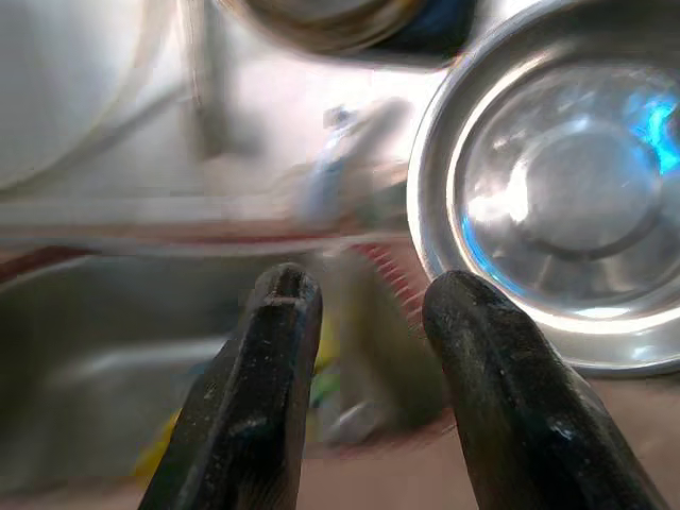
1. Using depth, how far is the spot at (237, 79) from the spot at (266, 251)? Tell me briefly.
Estimated: 20.8 cm.
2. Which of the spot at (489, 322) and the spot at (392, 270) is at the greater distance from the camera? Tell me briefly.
The farther one is the spot at (392, 270).
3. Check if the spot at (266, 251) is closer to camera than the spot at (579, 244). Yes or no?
No
